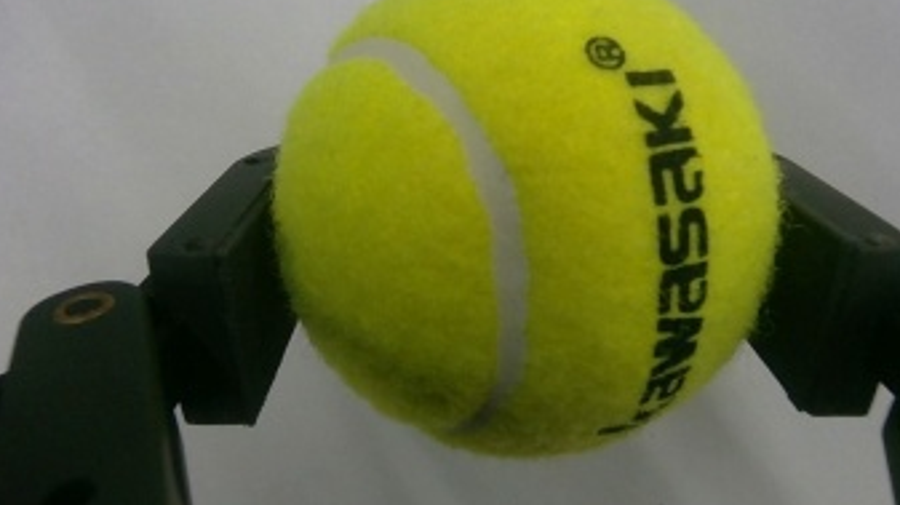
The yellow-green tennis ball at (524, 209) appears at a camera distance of 60mm.
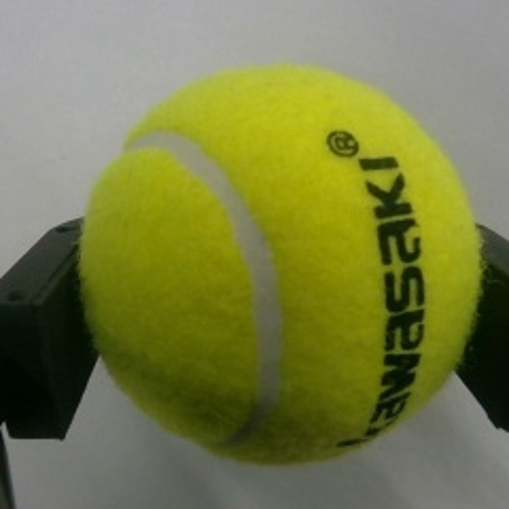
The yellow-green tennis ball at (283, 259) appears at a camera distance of 60mm.
